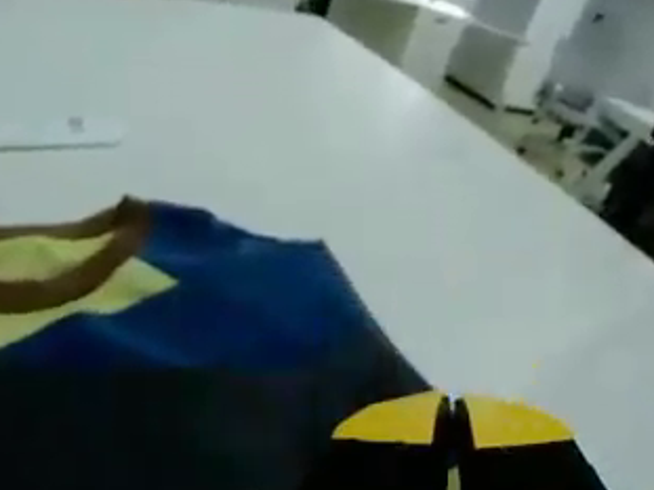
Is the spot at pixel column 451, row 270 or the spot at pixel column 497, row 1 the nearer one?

the spot at pixel column 451, row 270

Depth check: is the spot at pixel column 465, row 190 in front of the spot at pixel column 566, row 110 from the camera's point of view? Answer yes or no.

yes

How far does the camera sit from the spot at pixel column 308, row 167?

352 mm

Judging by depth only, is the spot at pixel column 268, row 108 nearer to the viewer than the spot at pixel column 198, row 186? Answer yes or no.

no

